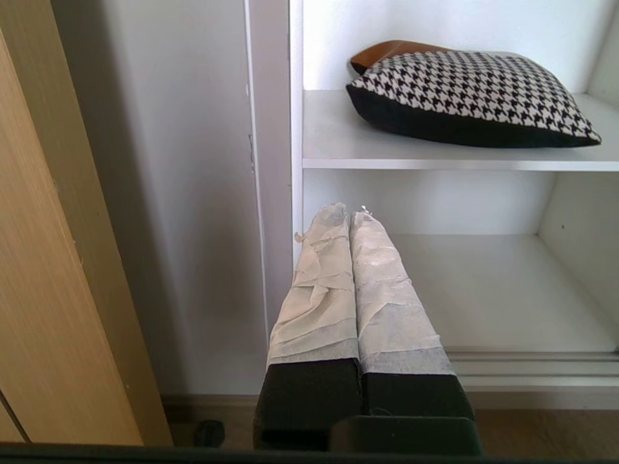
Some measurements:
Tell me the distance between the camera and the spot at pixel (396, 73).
71.8 centimetres.
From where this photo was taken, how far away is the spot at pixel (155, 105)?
53.2 centimetres.
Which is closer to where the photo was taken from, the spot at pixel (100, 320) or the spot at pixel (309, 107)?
The spot at pixel (100, 320).
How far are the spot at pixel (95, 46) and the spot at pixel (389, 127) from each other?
47.6 centimetres.
